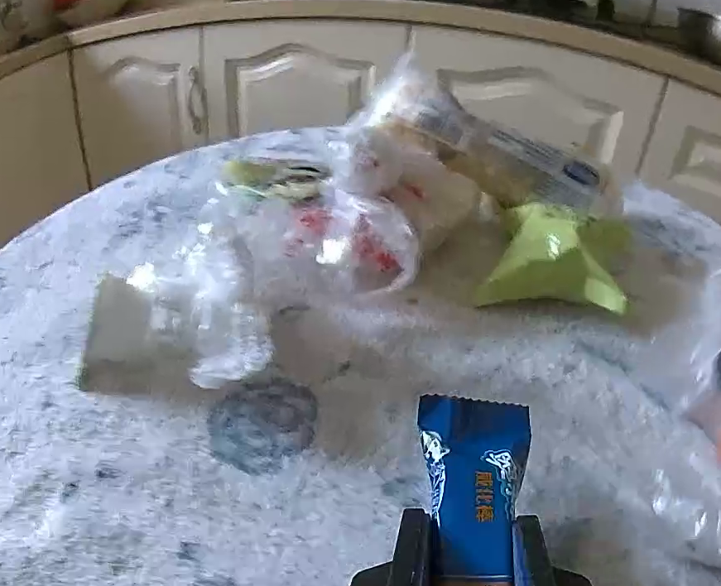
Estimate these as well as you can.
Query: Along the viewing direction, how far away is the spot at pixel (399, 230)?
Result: Maybe 20 cm.
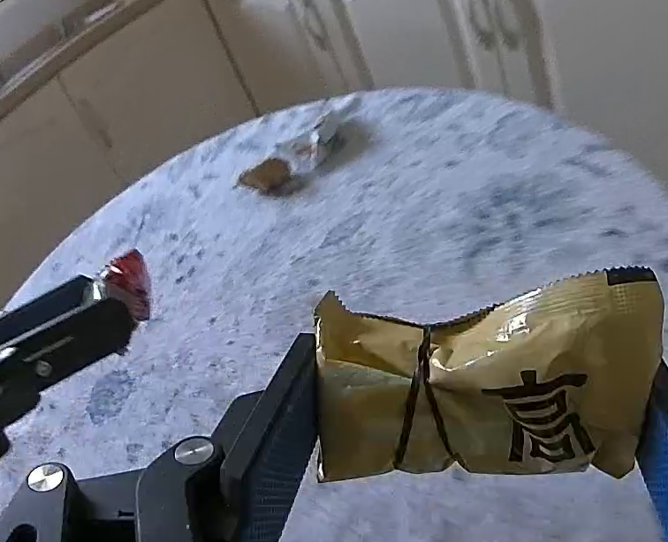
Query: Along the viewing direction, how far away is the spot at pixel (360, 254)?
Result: Maybe 30 cm.
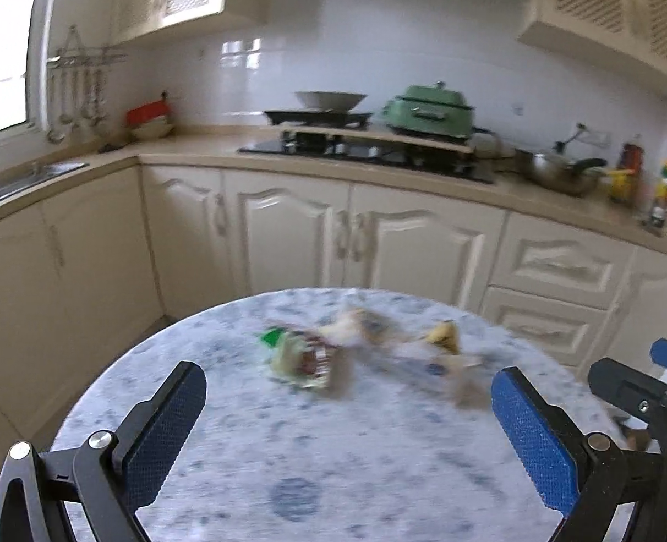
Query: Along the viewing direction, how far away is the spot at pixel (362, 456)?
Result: Maybe 26 cm.
